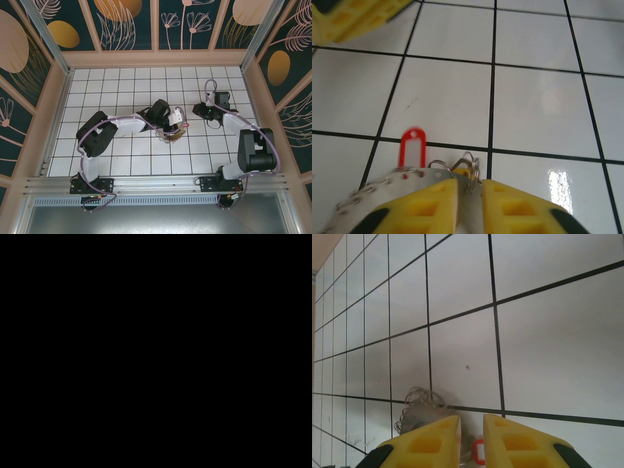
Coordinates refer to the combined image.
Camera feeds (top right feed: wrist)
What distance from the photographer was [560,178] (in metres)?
0.160

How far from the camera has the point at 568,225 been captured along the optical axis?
56 millimetres

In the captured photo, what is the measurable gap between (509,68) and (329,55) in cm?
20.0

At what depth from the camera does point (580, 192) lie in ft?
0.509

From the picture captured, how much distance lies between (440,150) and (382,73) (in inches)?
4.20

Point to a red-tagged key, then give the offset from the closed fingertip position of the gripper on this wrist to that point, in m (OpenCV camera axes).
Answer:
[411, 148], offset (-0.049, -0.007, 0.073)

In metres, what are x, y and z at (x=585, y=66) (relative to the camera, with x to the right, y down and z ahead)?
(0.136, -0.060, 0.219)

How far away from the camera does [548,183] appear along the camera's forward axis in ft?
0.517

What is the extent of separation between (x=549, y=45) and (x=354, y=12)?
0.690 feet

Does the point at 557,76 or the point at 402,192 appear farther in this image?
the point at 557,76

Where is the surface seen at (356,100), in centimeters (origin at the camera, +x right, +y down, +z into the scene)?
(-10.7, -1.7, 18.7)

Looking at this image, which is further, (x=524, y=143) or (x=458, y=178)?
(x=524, y=143)

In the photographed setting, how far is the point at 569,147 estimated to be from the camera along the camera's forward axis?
173mm

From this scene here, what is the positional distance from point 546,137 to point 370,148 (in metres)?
0.157

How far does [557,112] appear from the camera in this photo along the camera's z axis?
0.189 m

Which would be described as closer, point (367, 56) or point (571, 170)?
point (571, 170)

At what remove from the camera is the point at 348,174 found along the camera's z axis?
15.5cm

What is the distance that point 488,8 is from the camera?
0.860 feet
